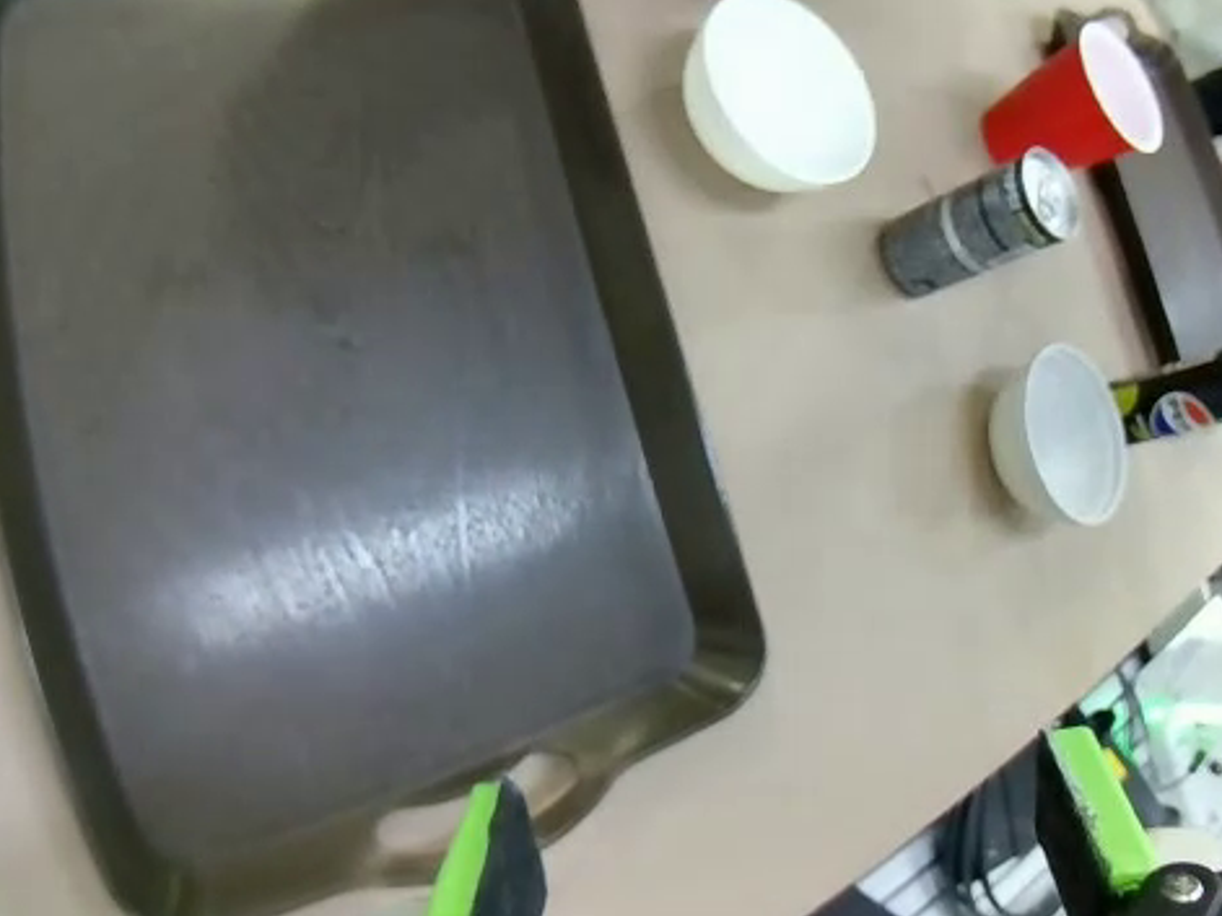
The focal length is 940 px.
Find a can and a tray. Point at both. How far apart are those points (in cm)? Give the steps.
Can: pixel (1018, 208), depth: about 49.0 cm
Tray: pixel (361, 507), depth: about 35.1 cm
Offset across the image: about 33.9 cm
Depth offset = 49.0 - 35.1 = 13.9 cm
Straight-line distance = sqrt(offset across the image^2 + depth offset^2) = sqrt(33.9^2 + 13.9^2) = 36.6 cm
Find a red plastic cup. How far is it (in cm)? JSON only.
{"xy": [1088, 105], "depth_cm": 58.4}
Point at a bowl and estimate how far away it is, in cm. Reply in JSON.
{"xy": [777, 92], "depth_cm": 49.5}
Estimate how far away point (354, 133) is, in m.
0.374
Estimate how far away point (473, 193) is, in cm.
41.3
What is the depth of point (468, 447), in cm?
38.8
